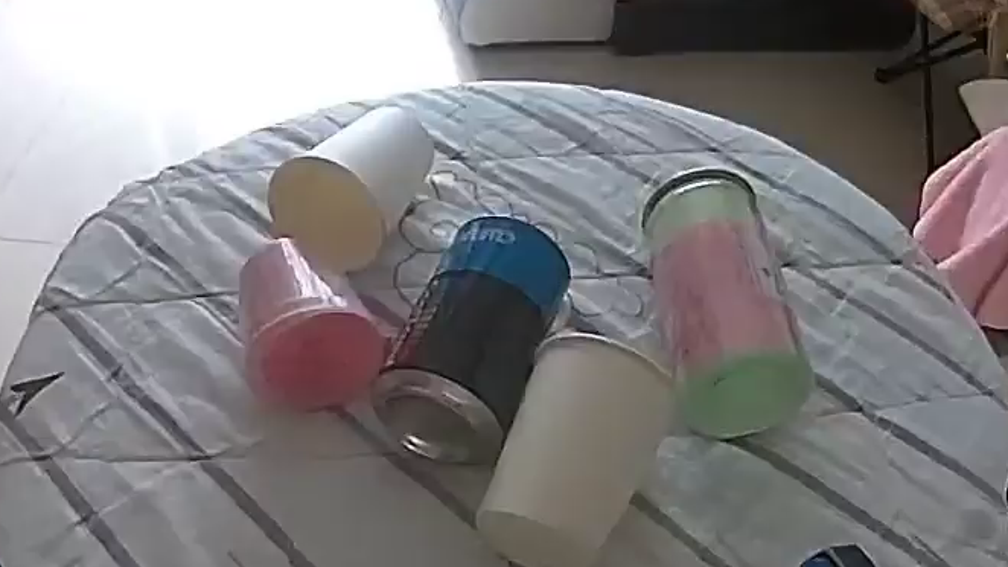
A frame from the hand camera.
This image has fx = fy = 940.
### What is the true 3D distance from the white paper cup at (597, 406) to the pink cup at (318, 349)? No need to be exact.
roughly 0.13 m

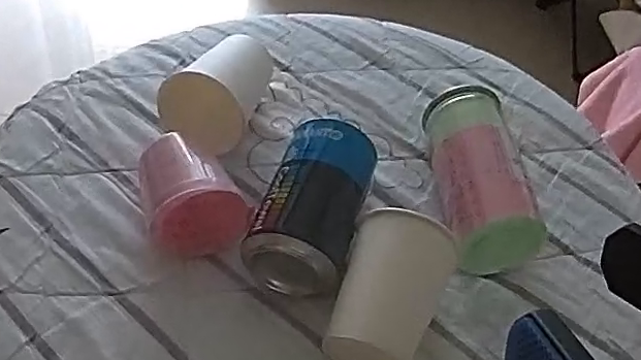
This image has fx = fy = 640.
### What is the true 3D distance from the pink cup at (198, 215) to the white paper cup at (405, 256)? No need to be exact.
roughly 0.13 m

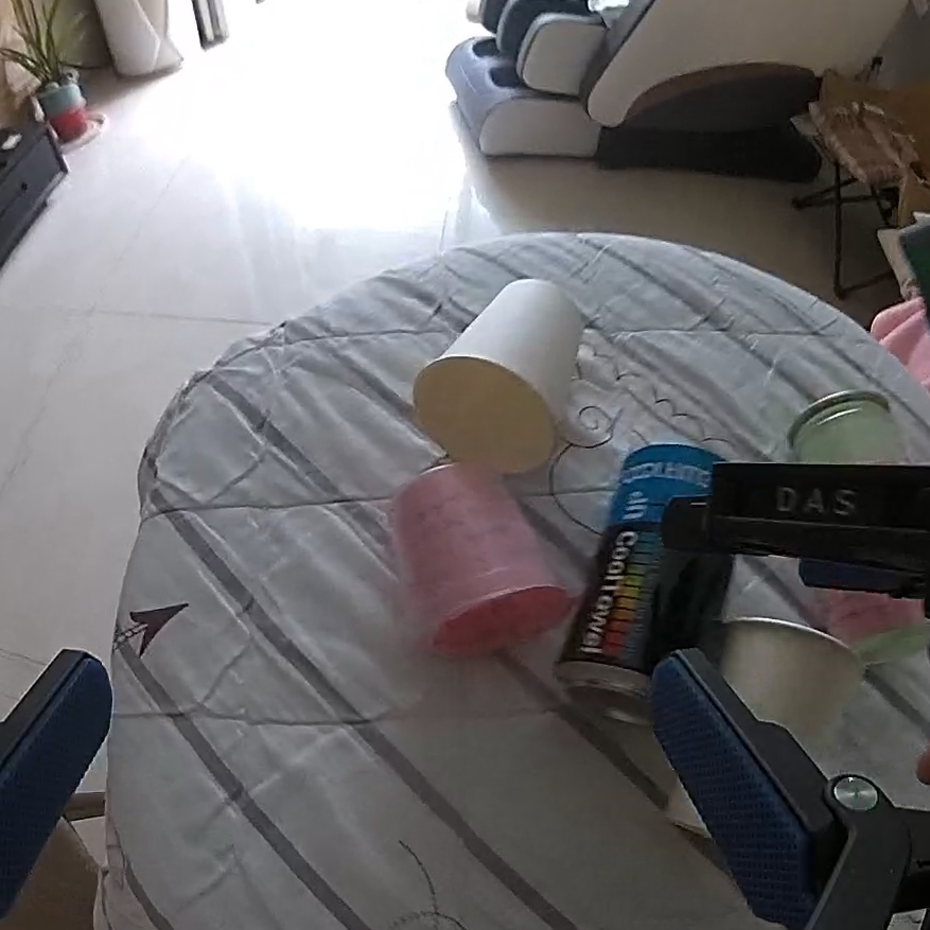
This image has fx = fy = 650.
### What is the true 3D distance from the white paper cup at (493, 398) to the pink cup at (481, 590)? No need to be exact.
roughly 0.09 m

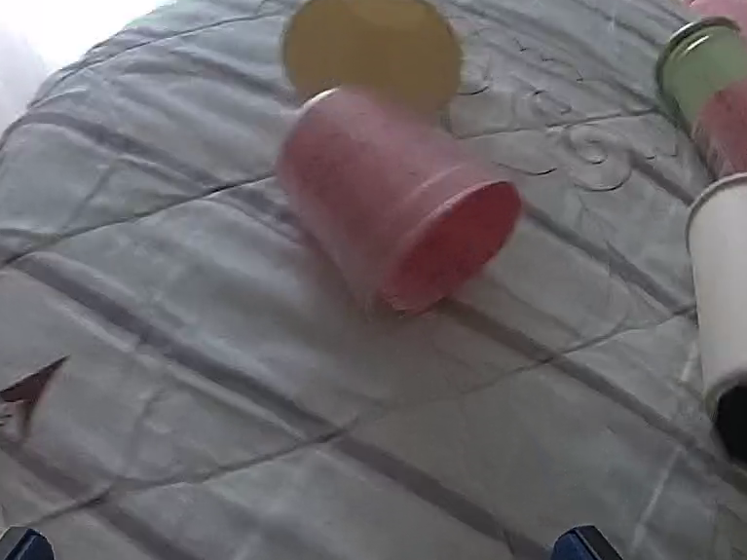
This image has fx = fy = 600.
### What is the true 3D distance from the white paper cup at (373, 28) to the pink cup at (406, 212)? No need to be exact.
roughly 0.09 m

